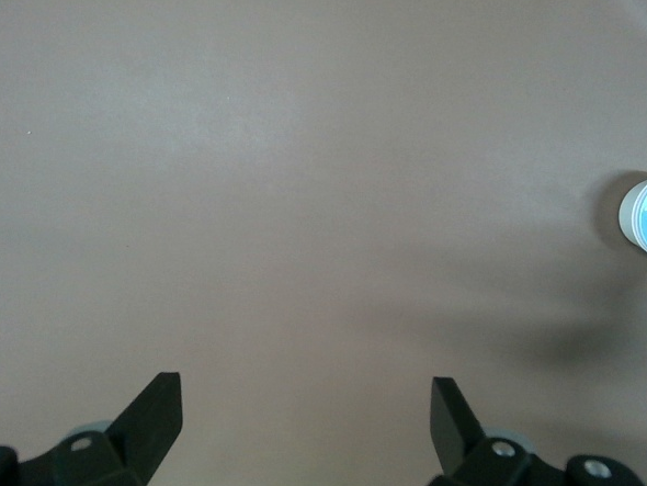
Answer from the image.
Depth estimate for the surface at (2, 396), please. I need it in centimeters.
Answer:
I'd say 66.3 centimeters.
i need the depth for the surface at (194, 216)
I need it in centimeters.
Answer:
It's roughly 61.9 centimeters from the lens.
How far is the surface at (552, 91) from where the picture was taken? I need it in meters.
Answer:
Maybe 0.584 meters.
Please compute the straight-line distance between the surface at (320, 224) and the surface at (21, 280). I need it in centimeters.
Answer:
Approximately 45.4 centimeters.
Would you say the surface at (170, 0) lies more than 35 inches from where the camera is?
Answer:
no
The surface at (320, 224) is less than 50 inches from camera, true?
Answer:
yes
